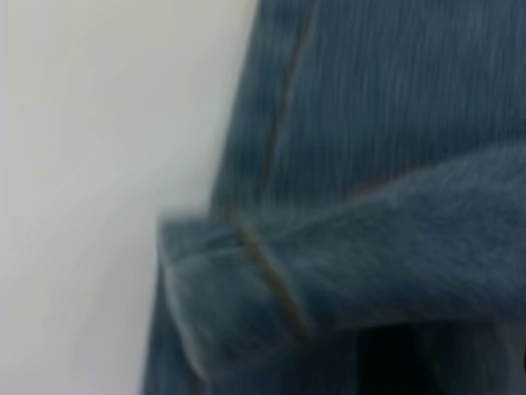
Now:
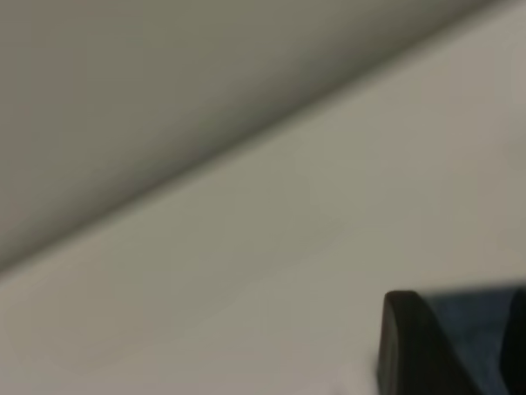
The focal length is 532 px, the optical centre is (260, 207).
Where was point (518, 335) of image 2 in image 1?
on the gripper
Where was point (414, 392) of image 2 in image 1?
on the gripper
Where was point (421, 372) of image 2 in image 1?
on the gripper
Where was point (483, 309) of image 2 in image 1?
on the gripper
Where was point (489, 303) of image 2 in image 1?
on the gripper
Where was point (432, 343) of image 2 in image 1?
on the gripper
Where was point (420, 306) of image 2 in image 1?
on the gripper
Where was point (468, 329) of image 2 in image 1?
on the gripper
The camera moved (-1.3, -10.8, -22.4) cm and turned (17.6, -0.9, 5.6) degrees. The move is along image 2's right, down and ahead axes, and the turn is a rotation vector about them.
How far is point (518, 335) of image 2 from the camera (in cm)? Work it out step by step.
In image 1: it moves with the camera, so can't triangulate
Estimated depth ≈ 10.5 cm
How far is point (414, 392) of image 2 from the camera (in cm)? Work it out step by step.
In image 1: it moves with the camera, so can't triangulate
Estimated depth ≈ 8.6 cm
